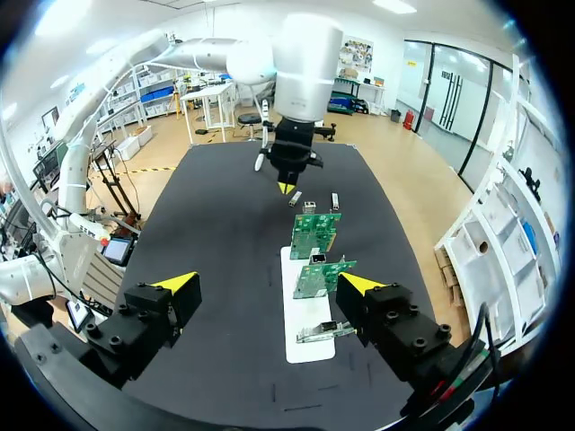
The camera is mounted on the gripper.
Q1. Looking at this photo, what's the depth of the stand located at x=305, y=347 (inches)? Format: JSON
A1. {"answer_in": 9.7}

Q2. What's the range from the camera to the point at x=303, y=299 (inches)? Format: JSON
A2. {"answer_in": 12.0}

Q3. between the point at x=297, y=205 and the point at x=426, y=226 which is further from camera
Format: JSON
A3. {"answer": "point at x=426, y=226"}

Q4. How far back from the lens is the point at x=236, y=241 (inches)? Format: JSON
A4. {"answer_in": 15.6}

Q5. Is the point at x=412, y=199 nearer than 40 inches to the camera or not? Format: JSON
A5. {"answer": false}

Q6. Need depth of the point at x=309, y=145 from the camera. Report lengths in inches. Format: JSON
A6. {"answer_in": 12.9}

Q7. What's the range from the camera to the point at x=384, y=81 (inches)? Format: JSON
A7. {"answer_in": 136.1}

Q8. Give the 3D distance separating the stand located at x=305, y=347 and the point at x=426, y=226. Report lengths in inches. Format: JSON
A8. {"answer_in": 70.8}

